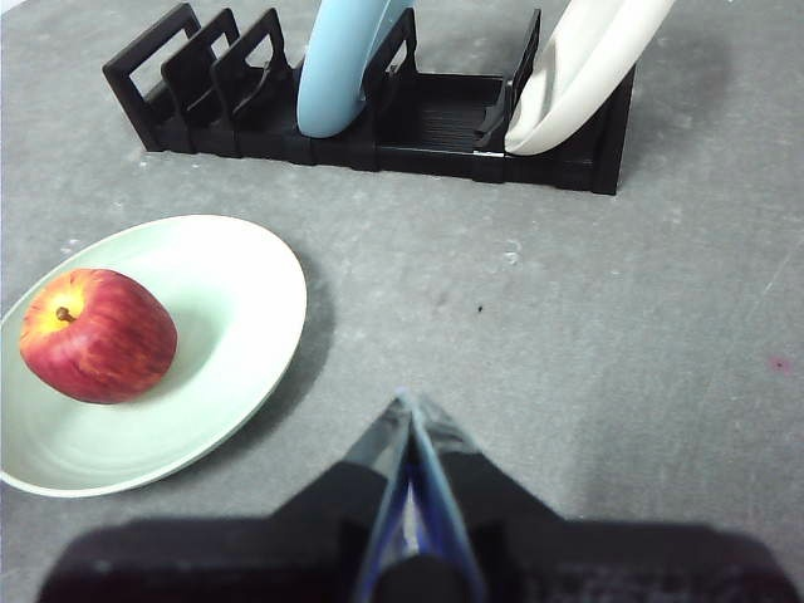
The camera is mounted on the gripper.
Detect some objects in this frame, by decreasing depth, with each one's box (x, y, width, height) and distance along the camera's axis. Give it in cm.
black dish rack: [103, 4, 531, 191]; 44.6 cm
white plate: [505, 0, 170, 155]; 44.0 cm
white plate: [1, 216, 306, 281]; 36.7 cm
blue plate: [296, 0, 119, 138]; 33.1 cm
red apple: [19, 269, 158, 134]; 27.9 cm

